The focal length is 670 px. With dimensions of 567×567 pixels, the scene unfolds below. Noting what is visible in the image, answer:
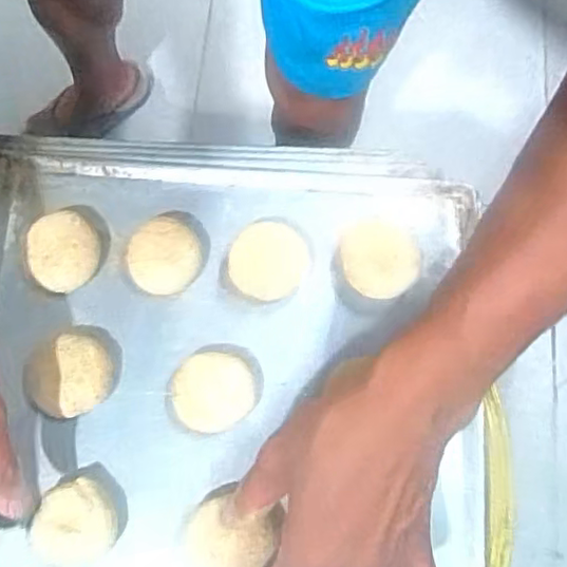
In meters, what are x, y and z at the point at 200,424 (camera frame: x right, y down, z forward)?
(-0.050, 0.084, 0.395)

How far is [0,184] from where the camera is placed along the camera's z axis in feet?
1.495

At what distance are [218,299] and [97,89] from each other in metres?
0.628

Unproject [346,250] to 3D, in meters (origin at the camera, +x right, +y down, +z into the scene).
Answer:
(0.041, -0.021, 0.433)

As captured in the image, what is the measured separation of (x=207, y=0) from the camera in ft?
3.838

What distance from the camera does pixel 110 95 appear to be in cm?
99.7

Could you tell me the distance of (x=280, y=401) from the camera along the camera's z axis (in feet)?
1.381

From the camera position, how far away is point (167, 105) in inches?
43.53

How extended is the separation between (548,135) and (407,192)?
180 millimetres

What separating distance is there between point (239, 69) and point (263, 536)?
0.929m

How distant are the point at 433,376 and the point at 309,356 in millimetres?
144

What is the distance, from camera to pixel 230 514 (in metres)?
0.361

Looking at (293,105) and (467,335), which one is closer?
(467,335)

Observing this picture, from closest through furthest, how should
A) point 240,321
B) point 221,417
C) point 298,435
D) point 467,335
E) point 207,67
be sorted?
point 467,335, point 298,435, point 221,417, point 240,321, point 207,67

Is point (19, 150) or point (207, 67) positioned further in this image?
point (207, 67)

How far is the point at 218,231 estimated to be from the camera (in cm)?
44.7

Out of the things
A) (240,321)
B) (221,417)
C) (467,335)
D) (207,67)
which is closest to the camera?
(467,335)

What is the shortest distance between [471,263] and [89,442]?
258 mm

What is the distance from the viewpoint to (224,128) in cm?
111.0

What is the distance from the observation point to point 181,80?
112.7 cm

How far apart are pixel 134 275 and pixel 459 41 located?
940mm

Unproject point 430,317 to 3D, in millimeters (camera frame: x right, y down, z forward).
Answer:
(65, 15, 298)

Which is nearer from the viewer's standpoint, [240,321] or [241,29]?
[240,321]
